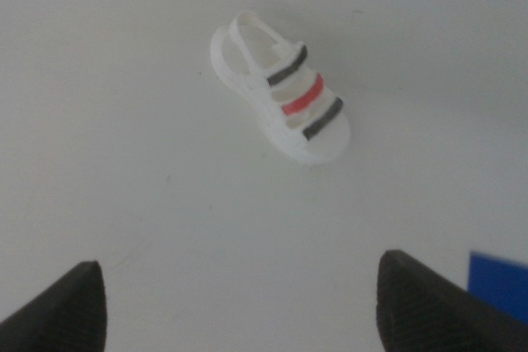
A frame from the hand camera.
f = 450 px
[INFO] TCP move to the shoe (L/R, U/D, F/B) (inches; count left and down and forward as positive): -1, +0, +8
